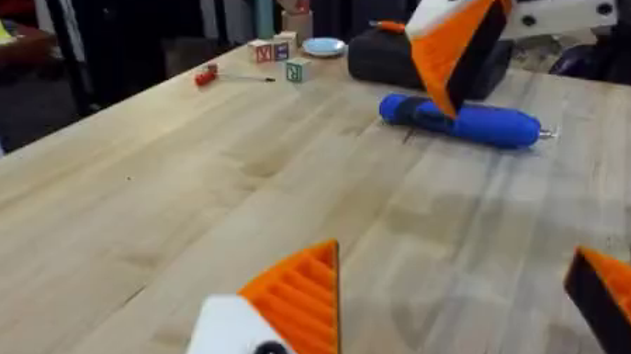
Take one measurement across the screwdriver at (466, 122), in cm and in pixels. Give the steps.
Actual span: about 23.2 cm
Edges: (380, 108), (553, 137)
Apparent span = sqrt((553 - 380)^2 + (137 - 108)^2) = 175 px
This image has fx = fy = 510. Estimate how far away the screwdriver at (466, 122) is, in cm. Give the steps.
Depth = focal length * actual span / apparent span = 510 * 23.2 / 175 = 67.6 cm
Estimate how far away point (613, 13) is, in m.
0.269
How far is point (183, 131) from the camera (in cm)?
68.3
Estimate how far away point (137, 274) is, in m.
0.444
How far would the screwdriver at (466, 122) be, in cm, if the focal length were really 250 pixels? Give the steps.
Depth = focal length * actual span / apparent span = 250 * 23.2 / 175 = 33.1 cm
